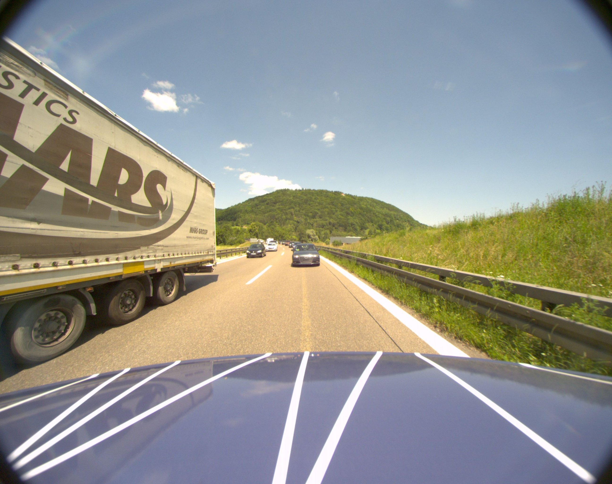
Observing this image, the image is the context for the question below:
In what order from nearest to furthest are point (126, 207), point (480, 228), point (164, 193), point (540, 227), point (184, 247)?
1. point (126, 207)
2. point (164, 193)
3. point (184, 247)
4. point (540, 227)
5. point (480, 228)

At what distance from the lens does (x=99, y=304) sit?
12.4 feet

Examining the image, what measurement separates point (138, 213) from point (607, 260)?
9727mm

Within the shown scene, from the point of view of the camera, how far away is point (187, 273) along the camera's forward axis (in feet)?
22.0

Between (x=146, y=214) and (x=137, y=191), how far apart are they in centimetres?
52

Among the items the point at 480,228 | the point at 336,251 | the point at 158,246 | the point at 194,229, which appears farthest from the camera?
the point at 336,251

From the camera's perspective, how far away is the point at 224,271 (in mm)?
12731

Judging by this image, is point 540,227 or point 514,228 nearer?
point 540,227

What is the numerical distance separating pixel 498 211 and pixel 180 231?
1473 cm

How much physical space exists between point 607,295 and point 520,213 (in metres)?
8.03

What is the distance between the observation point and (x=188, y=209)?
6.65m

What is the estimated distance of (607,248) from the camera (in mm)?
4096

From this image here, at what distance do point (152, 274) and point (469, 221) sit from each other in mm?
15315

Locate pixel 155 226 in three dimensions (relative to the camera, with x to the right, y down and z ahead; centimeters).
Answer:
(-356, -43, 503)

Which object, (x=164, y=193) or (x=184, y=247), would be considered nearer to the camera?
(x=164, y=193)

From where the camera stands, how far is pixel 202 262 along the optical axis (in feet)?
24.3

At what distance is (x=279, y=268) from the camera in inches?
531

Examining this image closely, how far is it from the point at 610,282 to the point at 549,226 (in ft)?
17.2

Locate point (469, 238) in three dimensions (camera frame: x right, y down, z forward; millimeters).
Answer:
(6783, -250, 8975)

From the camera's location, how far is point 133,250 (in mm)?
4361

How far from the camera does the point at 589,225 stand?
5898 mm

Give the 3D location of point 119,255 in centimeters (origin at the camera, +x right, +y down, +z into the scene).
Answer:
(-352, 20, 402)

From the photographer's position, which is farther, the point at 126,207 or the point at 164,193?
the point at 164,193
